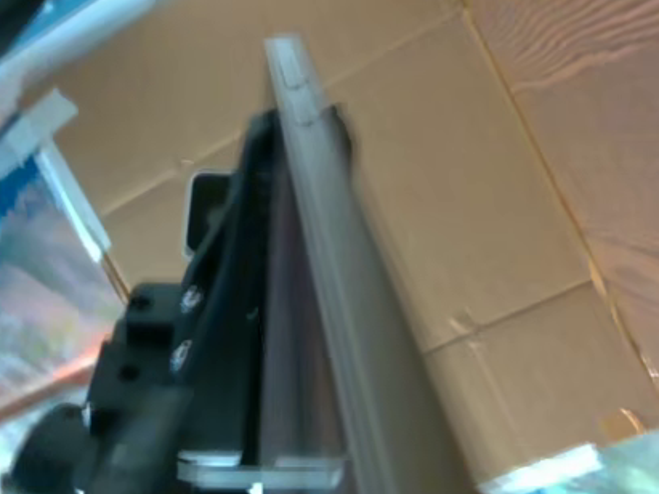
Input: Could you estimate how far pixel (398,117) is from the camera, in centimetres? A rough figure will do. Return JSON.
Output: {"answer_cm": 68}
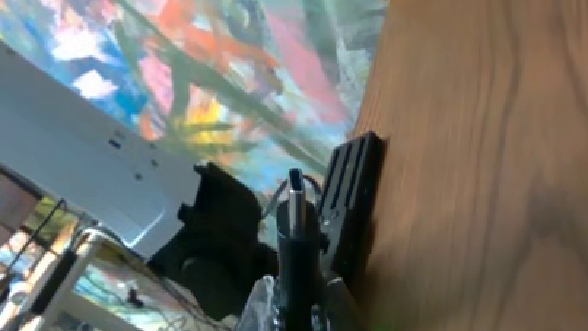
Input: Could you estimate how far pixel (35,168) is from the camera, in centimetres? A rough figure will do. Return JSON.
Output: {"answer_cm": 28}
